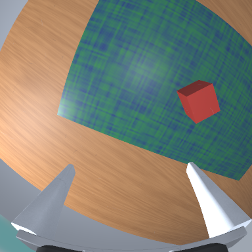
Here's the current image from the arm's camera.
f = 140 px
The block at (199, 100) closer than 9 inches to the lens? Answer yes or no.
Yes.
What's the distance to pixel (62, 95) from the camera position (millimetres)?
205 millimetres.
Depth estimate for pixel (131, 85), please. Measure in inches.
7.8 inches.
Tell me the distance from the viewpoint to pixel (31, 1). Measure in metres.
0.138 metres.
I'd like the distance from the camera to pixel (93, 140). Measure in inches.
9.3 inches.
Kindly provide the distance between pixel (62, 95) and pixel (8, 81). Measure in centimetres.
12.0 centimetres.
